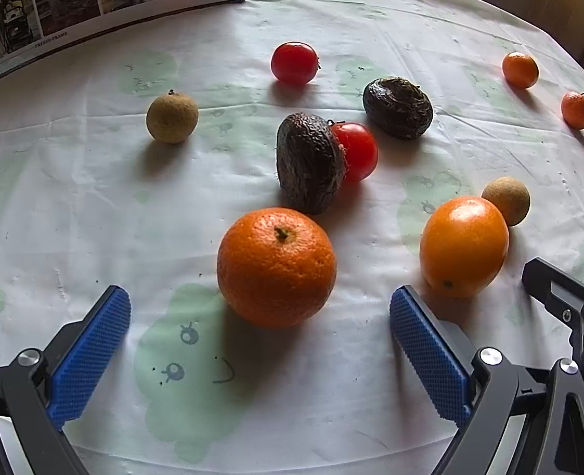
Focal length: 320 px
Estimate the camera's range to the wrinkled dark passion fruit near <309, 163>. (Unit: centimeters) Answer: 11.3 centimeters
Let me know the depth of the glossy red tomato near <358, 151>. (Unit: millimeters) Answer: 133 millimeters
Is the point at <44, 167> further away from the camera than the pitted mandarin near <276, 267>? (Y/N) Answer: Y
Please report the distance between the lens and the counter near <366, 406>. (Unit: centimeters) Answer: 10.1 centimeters
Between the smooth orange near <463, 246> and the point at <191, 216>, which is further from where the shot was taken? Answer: The point at <191, 216>
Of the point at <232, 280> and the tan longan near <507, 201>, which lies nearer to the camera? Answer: The point at <232, 280>
